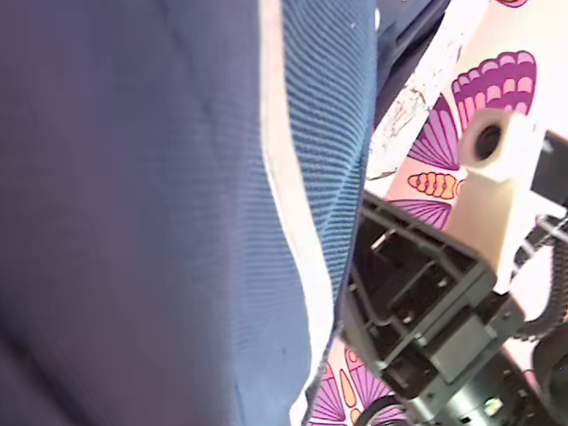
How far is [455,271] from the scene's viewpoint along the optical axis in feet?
0.879

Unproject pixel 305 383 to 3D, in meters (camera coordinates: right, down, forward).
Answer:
(0.005, 0.047, 0.184)

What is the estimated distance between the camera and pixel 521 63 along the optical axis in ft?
2.369

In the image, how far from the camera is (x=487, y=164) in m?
0.304

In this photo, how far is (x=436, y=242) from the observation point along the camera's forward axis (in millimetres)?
270

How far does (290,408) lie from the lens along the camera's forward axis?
185 mm

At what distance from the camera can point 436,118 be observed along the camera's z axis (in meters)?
0.747

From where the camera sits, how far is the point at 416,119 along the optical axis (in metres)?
0.653

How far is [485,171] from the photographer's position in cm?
30.3

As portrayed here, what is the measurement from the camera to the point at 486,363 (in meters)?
0.286

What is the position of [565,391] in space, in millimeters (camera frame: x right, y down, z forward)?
(126, 74, 303)
